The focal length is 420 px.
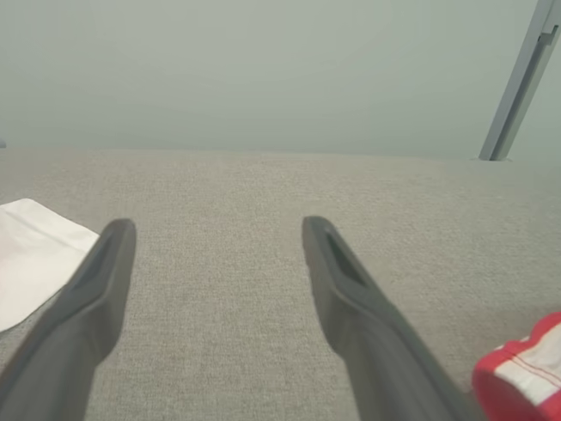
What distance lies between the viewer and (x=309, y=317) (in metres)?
0.266

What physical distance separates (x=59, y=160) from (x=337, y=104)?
1.752ft

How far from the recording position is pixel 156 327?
24.1 centimetres

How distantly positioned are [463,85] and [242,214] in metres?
0.651

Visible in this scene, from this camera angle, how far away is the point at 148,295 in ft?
0.856

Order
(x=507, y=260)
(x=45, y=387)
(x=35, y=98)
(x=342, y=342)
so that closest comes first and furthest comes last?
1. (x=45, y=387)
2. (x=342, y=342)
3. (x=507, y=260)
4. (x=35, y=98)

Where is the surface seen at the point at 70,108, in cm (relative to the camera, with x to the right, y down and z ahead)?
(-38.1, -18.6, 72.2)

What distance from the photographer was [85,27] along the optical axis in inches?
25.85

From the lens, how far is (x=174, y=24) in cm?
67.9

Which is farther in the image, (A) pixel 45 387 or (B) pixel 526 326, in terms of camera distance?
(B) pixel 526 326

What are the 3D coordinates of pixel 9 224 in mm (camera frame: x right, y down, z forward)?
(-185, 10, 267)

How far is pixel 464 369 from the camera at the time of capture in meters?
0.252

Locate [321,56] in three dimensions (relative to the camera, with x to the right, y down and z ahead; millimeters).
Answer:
(72, -273, 753)

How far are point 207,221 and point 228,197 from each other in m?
0.046

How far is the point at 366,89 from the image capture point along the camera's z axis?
2.632ft

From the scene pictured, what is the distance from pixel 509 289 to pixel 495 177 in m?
0.219

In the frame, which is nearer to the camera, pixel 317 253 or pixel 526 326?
pixel 317 253

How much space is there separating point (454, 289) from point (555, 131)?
2.594 ft

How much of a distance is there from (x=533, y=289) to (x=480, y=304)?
5.2cm

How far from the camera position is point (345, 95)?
801mm

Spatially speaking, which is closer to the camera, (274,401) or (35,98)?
(274,401)

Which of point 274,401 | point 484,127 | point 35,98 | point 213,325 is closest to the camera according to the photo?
point 274,401

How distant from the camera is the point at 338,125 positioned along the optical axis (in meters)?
0.832
